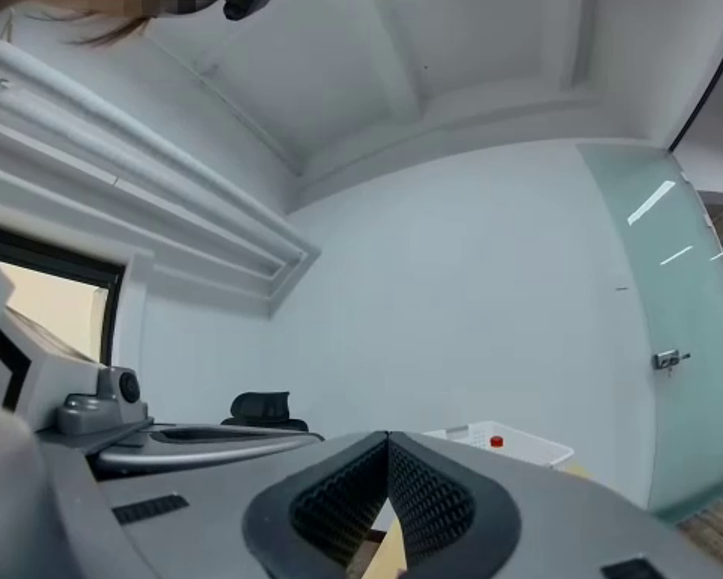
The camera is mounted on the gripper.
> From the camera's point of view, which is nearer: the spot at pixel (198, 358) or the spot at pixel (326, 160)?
the spot at pixel (198, 358)
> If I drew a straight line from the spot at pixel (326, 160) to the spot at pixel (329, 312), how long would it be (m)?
about 1.56 meters
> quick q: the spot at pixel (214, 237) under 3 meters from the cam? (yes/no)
yes
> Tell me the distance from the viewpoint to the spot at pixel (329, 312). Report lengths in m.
about 1.51 meters
